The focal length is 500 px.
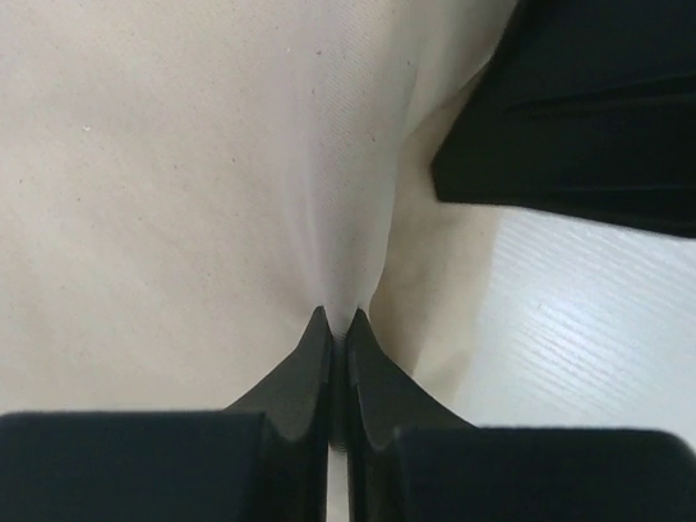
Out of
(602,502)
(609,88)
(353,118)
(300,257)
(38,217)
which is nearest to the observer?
(602,502)

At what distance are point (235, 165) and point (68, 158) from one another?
7.7 centimetres

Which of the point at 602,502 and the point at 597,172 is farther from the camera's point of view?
the point at 597,172

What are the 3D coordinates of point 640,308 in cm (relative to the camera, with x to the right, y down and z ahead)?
(11.4, 1.8, 19.4)

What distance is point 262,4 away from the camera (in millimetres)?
173

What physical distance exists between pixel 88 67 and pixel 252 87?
0.232ft

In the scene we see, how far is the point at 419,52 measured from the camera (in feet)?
0.527

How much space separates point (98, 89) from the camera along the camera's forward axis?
0.650ft

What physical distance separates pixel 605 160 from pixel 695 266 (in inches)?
4.47

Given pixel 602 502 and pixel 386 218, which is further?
pixel 386 218

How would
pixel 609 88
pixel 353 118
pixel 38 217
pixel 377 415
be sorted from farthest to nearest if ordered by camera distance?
pixel 38 217 → pixel 353 118 → pixel 609 88 → pixel 377 415

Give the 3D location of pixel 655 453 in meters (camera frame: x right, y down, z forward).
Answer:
(0.020, 0.013, 0.032)

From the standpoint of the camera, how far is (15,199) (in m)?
0.218

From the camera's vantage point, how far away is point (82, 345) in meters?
0.229

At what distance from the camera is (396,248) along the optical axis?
189 millimetres

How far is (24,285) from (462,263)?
0.197 meters

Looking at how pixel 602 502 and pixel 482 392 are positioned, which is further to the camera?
pixel 482 392

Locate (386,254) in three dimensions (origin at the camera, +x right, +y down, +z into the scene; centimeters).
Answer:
(1.4, -0.2, 18.8)

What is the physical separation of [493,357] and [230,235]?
122 mm

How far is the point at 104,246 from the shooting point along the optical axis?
216 millimetres

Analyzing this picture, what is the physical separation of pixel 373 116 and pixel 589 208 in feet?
0.253

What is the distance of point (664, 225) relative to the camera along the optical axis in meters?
0.095

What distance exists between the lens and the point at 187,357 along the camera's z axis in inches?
8.83
